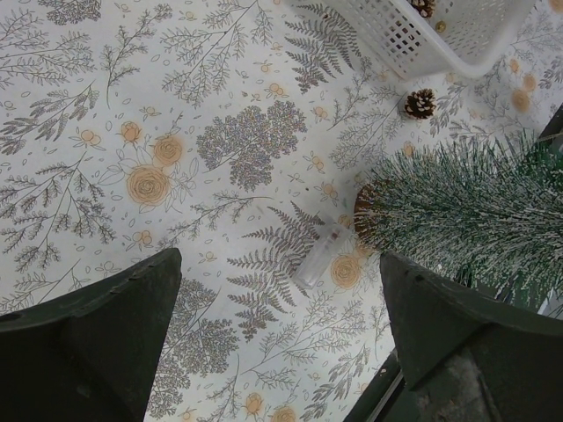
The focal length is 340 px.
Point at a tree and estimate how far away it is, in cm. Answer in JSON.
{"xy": [462, 207], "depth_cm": 25.0}
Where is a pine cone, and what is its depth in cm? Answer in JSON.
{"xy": [420, 101], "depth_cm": 42.4}
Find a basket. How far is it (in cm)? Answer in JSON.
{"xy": [481, 26], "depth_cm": 41.6}
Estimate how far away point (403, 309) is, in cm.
12.1
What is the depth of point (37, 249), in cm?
30.3
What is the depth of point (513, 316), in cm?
7.9
